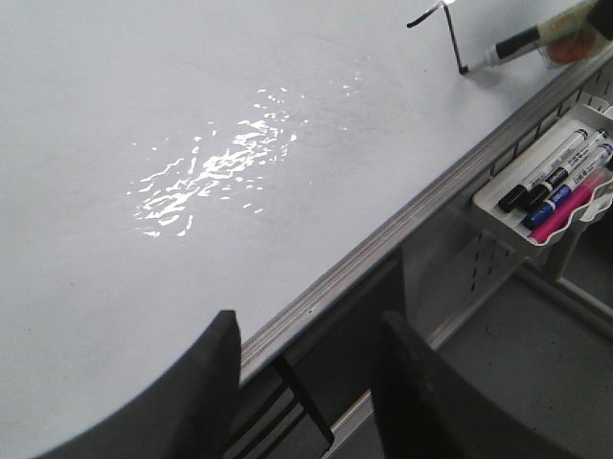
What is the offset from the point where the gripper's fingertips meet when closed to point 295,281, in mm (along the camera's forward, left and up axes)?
(191, 7, -13)

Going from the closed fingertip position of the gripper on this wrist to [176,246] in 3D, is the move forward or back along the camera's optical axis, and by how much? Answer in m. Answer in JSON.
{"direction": "forward", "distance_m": 0.162}

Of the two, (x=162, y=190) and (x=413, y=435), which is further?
(x=162, y=190)

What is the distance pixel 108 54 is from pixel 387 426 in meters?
0.246

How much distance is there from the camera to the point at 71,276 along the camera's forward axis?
255 millimetres

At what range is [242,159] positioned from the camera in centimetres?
29.3

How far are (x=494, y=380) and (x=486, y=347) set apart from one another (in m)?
0.075

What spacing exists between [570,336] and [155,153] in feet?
3.591

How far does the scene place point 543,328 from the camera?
1.093 m

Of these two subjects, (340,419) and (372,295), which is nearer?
(372,295)

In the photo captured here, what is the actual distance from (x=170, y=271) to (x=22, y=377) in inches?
3.55

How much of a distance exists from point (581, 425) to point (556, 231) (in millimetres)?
704

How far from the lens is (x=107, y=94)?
26.4 cm

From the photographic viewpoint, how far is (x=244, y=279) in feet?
0.966

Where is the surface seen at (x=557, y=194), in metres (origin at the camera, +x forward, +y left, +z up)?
(0.496, -0.261, 0.017)

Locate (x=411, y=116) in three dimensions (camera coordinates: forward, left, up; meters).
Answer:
(0.337, -0.074, 0.067)

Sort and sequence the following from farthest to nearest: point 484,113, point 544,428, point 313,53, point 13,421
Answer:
point 544,428, point 484,113, point 313,53, point 13,421

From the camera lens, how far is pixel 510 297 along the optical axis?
1152 mm

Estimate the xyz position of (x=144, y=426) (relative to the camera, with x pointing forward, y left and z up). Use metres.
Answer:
(0.066, 0.022, -0.030)

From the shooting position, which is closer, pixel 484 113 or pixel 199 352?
pixel 199 352

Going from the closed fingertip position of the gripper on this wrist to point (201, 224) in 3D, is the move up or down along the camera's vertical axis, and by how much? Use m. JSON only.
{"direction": "up", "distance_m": 0.025}

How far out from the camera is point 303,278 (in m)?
0.310

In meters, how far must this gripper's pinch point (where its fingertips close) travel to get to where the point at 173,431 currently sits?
0.054

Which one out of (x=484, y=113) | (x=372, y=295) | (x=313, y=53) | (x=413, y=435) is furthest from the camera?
(x=372, y=295)

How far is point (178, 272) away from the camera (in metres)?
0.278

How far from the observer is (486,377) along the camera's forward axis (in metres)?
1.047

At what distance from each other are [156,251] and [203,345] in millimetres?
194
